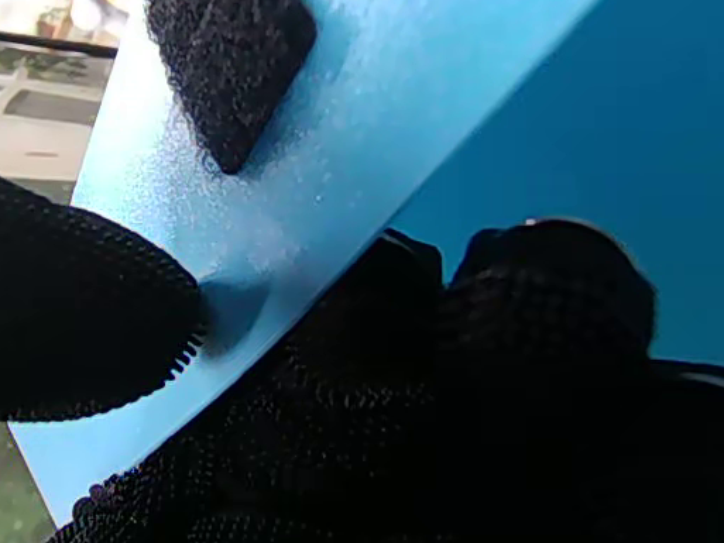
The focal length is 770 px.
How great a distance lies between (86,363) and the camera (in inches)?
3.13

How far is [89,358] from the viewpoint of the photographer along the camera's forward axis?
0.080 meters

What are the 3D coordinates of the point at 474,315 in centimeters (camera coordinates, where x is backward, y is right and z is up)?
(-8.6, 1.1, -0.4)

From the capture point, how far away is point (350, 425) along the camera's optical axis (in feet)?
0.299

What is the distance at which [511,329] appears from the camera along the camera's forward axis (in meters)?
0.084

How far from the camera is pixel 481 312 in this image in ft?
0.281

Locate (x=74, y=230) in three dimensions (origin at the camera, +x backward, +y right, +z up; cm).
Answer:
(-7.8, -3.1, 0.4)

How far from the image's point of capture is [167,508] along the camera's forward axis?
3.95 inches

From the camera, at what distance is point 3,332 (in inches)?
2.75

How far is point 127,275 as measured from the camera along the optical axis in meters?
0.084

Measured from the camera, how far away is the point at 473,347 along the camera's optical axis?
85mm

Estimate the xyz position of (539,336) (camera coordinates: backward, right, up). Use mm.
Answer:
(-84, 18, -6)
